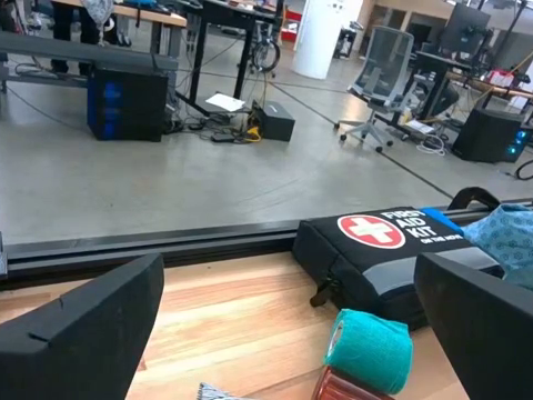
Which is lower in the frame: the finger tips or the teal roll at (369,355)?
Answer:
The teal roll at (369,355) is lower in the frame.
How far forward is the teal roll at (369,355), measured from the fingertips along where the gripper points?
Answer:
Around 10.4 centimeters forward.
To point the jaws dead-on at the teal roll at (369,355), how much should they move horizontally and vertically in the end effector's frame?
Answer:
Move 6.6 centimeters right and 13.0 centimeters down.
